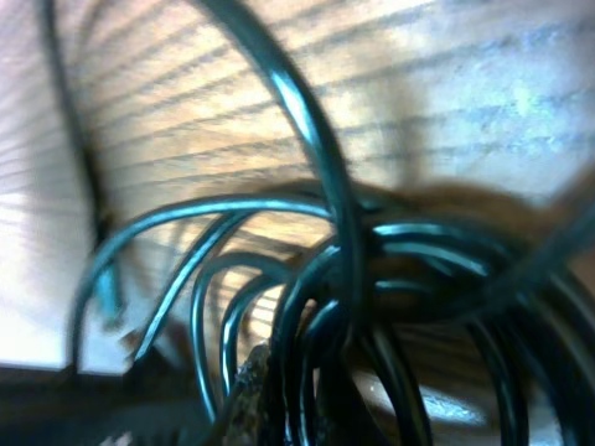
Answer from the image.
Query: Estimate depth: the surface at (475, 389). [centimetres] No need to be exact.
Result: From the viewpoint of this photo, the surface at (475, 389) is 8 centimeters away.
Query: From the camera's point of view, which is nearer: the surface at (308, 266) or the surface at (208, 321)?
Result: Between the surface at (308, 266) and the surface at (208, 321), the one that comes first in depth is the surface at (308, 266).
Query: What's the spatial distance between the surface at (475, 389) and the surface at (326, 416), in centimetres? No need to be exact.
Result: The Euclidean distance from the surface at (475, 389) to the surface at (326, 416) measures 4 centimeters.
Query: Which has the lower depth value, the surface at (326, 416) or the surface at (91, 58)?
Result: Between the surface at (326, 416) and the surface at (91, 58), the one that comes first in depth is the surface at (326, 416).
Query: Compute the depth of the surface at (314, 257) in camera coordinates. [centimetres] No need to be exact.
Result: In this image, the depth of the surface at (314, 257) is roughly 9 centimeters.
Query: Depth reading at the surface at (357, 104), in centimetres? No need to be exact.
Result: The surface at (357, 104) appears at a camera distance of 7 centimeters.
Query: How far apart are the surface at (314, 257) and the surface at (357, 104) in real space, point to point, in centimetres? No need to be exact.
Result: The estimated distance from the surface at (357, 104) to the surface at (314, 257) is 3 centimeters.
